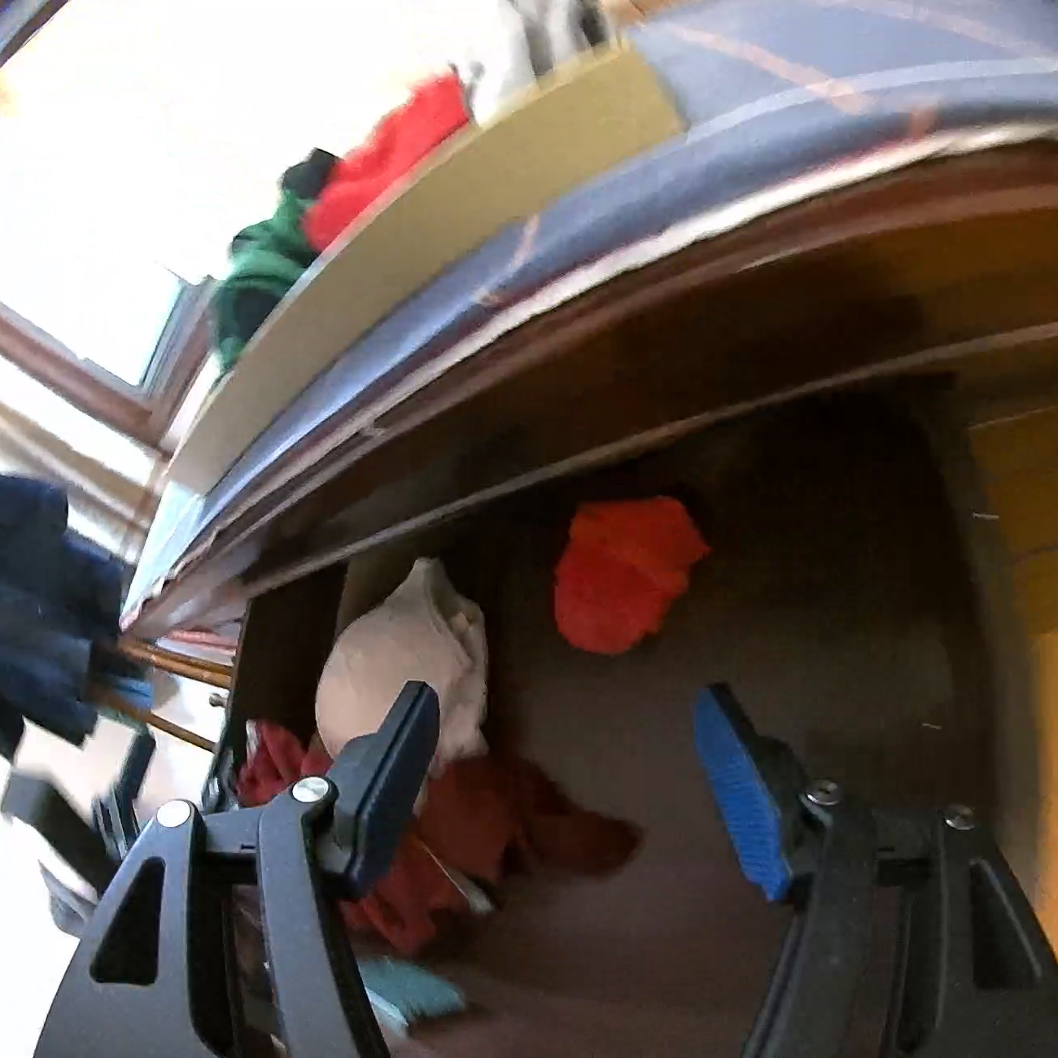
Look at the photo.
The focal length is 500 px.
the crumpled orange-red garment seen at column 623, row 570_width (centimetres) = 5.7
